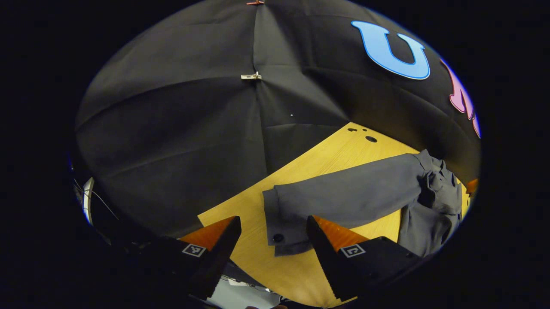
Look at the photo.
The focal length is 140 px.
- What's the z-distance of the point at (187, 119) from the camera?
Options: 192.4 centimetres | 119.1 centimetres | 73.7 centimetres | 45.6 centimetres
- 45.6 centimetres
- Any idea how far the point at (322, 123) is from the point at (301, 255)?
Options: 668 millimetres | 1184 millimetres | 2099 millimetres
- 668 millimetres
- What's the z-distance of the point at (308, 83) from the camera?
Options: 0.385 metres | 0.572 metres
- 0.572 metres
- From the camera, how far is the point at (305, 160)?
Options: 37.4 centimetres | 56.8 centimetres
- 37.4 centimetres
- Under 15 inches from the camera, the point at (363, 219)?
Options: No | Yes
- Yes
